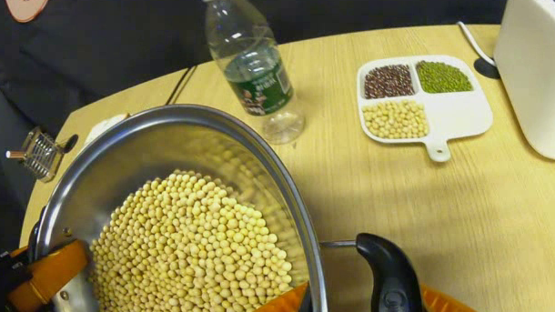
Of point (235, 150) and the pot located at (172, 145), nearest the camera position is point (235, 150).
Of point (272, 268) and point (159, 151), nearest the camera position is point (272, 268).
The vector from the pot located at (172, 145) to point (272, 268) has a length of 4.8 inches.
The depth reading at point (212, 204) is 8.1 inches.
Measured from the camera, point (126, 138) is 8.0 inches away.
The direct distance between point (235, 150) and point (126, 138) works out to 3.8 inches.
